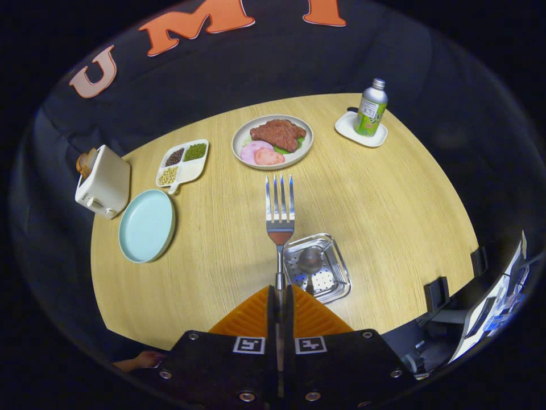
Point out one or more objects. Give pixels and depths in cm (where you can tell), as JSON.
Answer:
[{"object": "empty light blue plate", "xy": [147, 225], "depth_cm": 39.5}, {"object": "square perforated metal cutlery holder", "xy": [335, 285], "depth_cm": 27.4}, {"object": "steel fork", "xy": [279, 210]}, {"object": "can", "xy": [371, 108], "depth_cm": 33.7}, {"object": "white toaster", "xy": [104, 180]}, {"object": "spoon", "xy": [311, 260], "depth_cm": 27.3}]

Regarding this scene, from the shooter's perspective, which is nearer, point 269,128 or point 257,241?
point 257,241

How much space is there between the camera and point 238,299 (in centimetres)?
29.9

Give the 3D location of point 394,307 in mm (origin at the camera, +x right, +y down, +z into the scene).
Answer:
(224, 215, 239)

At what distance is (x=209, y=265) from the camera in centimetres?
33.9

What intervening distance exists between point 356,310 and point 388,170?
1.129ft

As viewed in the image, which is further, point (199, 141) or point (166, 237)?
point (199, 141)

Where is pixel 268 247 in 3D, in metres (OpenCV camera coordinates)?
(-0.009, 0.090, 0.336)

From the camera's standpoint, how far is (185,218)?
1.308 feet

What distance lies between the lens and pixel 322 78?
53.6cm

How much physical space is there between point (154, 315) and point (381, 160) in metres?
0.687

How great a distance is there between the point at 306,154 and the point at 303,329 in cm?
40.8

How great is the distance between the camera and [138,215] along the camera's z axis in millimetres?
409

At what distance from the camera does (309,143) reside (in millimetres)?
414

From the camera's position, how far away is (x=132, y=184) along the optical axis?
1.628ft

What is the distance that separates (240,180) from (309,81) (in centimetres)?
53.7

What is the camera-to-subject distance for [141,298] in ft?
1.049
